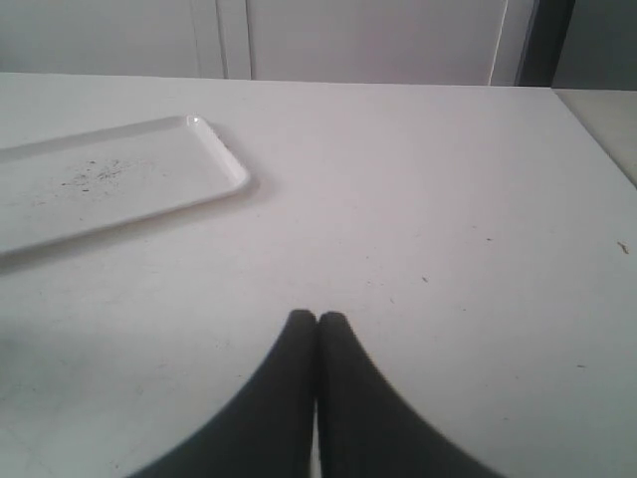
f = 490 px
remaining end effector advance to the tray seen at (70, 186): 36 cm.
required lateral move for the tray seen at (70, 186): Left.
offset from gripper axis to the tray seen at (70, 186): 23 cm left and 7 cm down.
